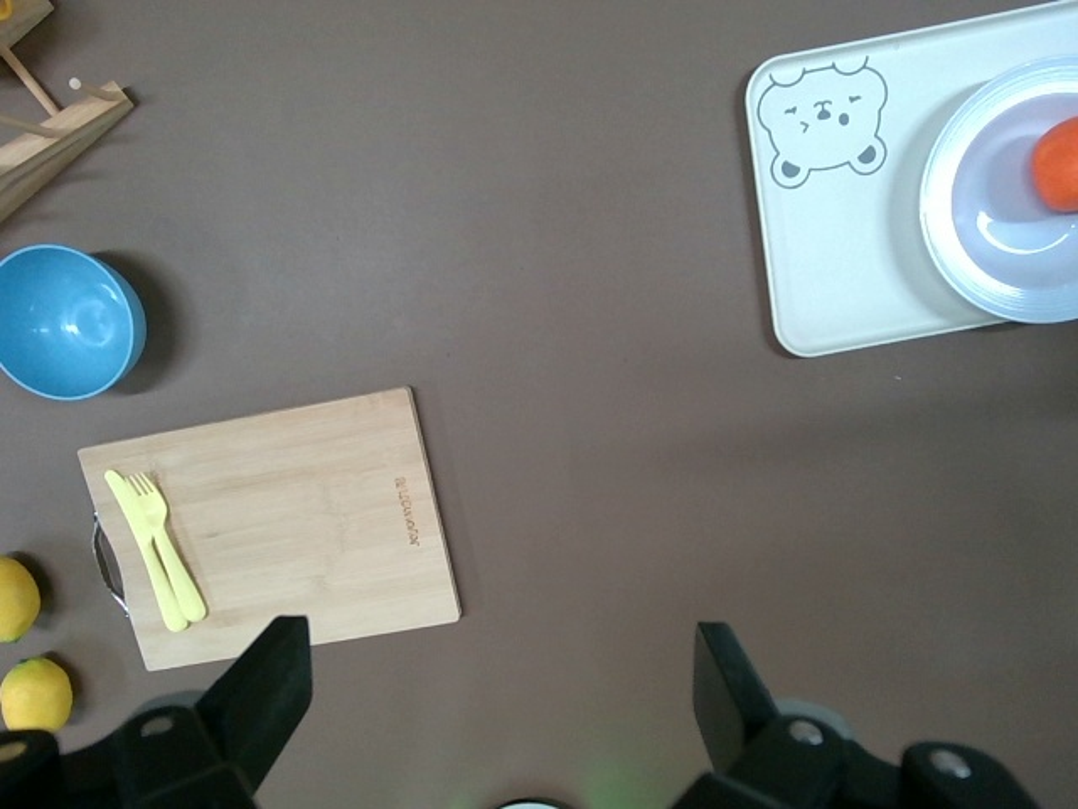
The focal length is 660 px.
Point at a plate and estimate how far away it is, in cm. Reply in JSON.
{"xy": [1001, 245], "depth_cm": 59.6}
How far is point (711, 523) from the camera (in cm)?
64.3
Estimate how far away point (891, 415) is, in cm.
62.3
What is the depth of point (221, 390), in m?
0.626
